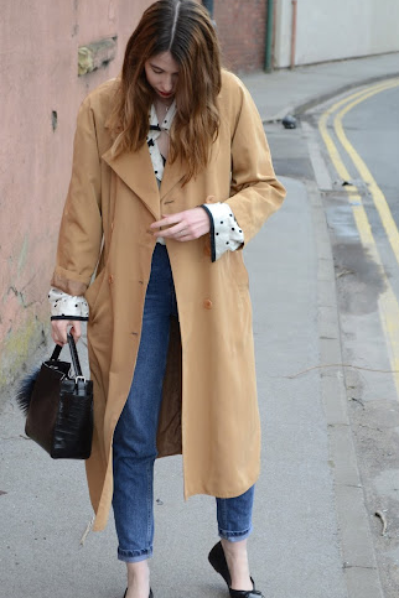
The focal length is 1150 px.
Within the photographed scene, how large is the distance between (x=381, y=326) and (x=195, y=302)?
4.33 m

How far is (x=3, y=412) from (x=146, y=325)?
84.9 inches

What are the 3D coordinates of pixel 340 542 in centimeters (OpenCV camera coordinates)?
(52, 91, 430)

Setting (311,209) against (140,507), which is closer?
(140,507)

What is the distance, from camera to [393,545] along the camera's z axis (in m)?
4.53

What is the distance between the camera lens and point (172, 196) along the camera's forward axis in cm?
331

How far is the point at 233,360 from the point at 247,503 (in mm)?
511

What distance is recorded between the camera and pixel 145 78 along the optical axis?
321cm

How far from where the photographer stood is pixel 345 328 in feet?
24.5

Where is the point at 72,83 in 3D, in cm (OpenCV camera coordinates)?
(-73, -124, 662)

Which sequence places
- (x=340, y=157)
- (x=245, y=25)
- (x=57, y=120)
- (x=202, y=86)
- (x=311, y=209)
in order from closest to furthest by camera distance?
(x=202, y=86) → (x=57, y=120) → (x=311, y=209) → (x=340, y=157) → (x=245, y=25)

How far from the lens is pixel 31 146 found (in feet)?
18.6

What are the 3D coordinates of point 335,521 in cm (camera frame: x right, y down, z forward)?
(53, 87, 448)

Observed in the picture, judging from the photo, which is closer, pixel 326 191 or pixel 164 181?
pixel 164 181

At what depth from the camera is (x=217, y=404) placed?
11.2 ft

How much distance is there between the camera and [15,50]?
5.22 m

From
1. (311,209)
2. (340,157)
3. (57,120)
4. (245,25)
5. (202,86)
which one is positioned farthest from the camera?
(245,25)

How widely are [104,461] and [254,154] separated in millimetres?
1030

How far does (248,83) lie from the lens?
2254 centimetres

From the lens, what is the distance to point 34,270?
19.2 feet

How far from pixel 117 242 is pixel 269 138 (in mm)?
12739

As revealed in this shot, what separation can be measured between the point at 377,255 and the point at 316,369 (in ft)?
10.8

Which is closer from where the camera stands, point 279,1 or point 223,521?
point 223,521
